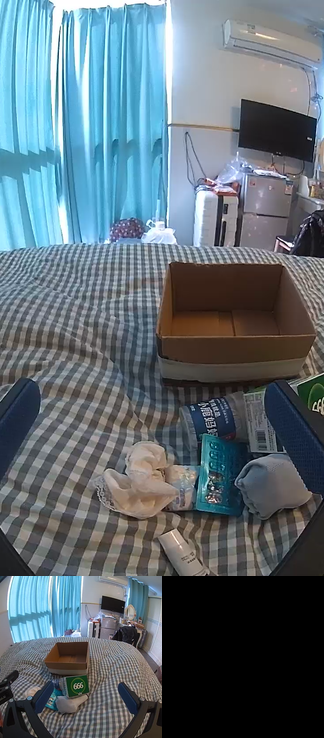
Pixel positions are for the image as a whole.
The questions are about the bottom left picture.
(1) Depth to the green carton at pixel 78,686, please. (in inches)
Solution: 10.6 in
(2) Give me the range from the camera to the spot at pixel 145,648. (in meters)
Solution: 1.933 m
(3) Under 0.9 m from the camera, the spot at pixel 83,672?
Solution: yes
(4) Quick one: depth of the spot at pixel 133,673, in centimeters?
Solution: 33.6 cm
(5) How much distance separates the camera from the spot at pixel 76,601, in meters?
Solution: 1.843 m
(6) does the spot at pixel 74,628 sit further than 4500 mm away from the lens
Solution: no
